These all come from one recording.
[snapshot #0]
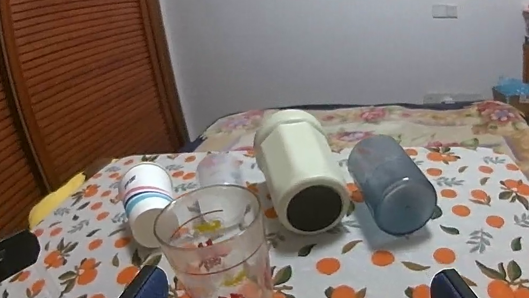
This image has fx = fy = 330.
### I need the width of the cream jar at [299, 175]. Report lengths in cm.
The cream jar at [299, 175] is approximately 7.0 centimeters in width.

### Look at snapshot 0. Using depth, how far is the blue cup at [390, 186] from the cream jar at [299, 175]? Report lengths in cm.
The straight-line distance between the blue cup at [390, 186] and the cream jar at [299, 175] is 8.1 centimeters.

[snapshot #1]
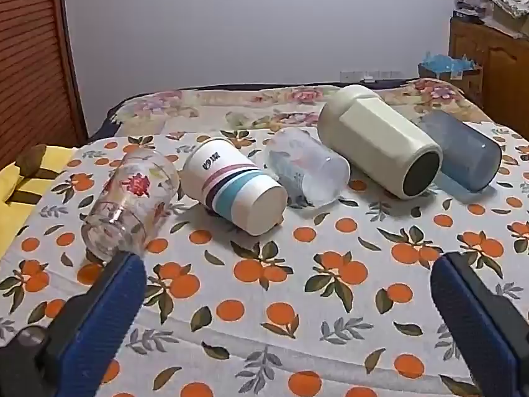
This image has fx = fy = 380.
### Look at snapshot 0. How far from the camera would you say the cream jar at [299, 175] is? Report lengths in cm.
From the lens, the cream jar at [299, 175] is about 29.4 centimeters away.

